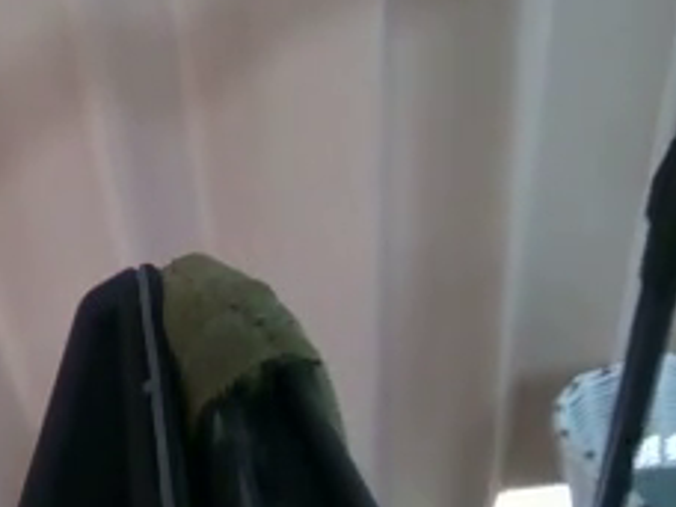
The camera depth at the point at (401,490) is 116.0 cm.
Seen from the camera, the point at (514,458) lies at a depth of 124.2 cm.
From the camera, the point at (413,99) is more distant than the point at (54,170) by 18.7 cm.
The depth of the point at (579,57) minus the depth of the point at (40,345) comes out to 17.5 cm.
The real-world distance between the point at (211,102) and the point at (579,57) is approximately 35.8 cm.
The point at (413,99) and the point at (514,458) are 56.1 cm apart.
The distance between the camera and the point at (211,102) comes out to 75.5 cm.
